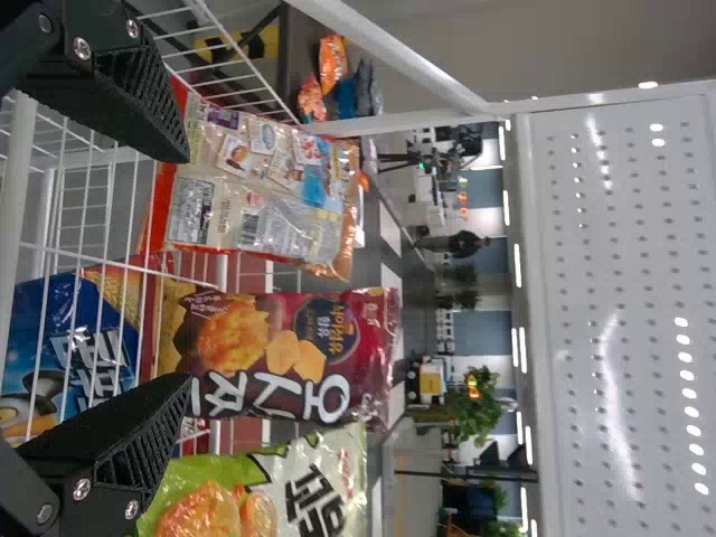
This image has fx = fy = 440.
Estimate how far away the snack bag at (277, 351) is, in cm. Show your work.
True span ≈ 22.9 cm
Endpoints: (160, 344), (392, 358)
Apparent span = √((392 - 160)² + (358 - 344)²) = 232 px
Depth = focal length · true span / apparent span = 440 · 22.9 / 232 = 43.4 cm
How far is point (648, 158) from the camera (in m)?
0.422
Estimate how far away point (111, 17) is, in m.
0.107
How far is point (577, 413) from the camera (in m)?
0.405
